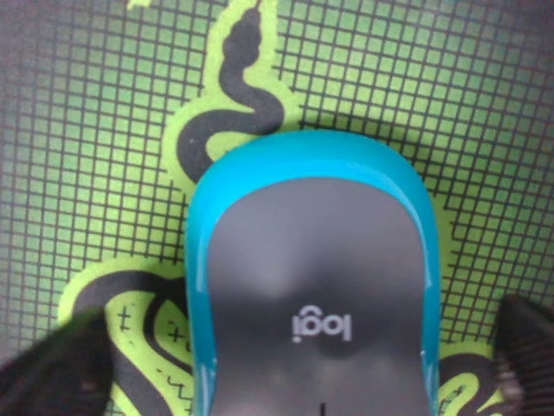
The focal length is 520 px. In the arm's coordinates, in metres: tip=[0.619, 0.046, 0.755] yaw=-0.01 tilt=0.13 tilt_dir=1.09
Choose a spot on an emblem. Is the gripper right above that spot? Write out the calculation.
Emblem: pixel (242, 95)
Where the gripper would land: (296, 339)
Error right in the image ≈ -0.011 m
Error up in the image ≈ 0.055 m
Image right, in the arm's axes = (cos(yaw), sin(yaw)) = (cos(-0.01), sin(-0.01)) = (1.000, -0.010)
Image up, in the arm's axes = (-sin(yaw), cos(yaw)) = (0.010, 1.000)
Move = error right × image right + error up × image up = -0.011 × (1.000, -0.010) + 0.055 × (0.010, 1.000) = (-0.010, 0.055) m
New position = tip + move = (0.619, 0.046) + (-0.010, 0.055) = (0.609, 0.101) m
Length of the move = √((-0.010)² + 0.055²) = 0.056 m
Lined up (within 0.02 m)? 0.056 ≥ 0.02, so no
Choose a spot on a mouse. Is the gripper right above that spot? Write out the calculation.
Mouse: pixel (312, 286)
Where the gripper would land: (296, 339)
Error right in the image ≈ 0.002 m
Error up in the image ≈ 0.023 m
Image right, in the arm's axes = (cos(yaw), sin(yaw)) = (cos(-0.01), sin(-0.01)) = (1.000, -0.010)
Image up, in the arm's axes = (-sin(yaw), cos(yaw)) = (0.010, 1.000)
Move = error right × image right + error up × image up = 0.002 × (1.000, -0.010) + 0.023 × (0.010, 1.000) = (0.002, 0.023) m
New position = tip + move = (0.619, 0.046) + (0.002, 0.023) = (0.621, 0.069) m
Length of the move = √(0.002² + 0.023²) = 0.023 m
Lined up (within 0.02 m)? 0.023 ≥ 0.02, so no
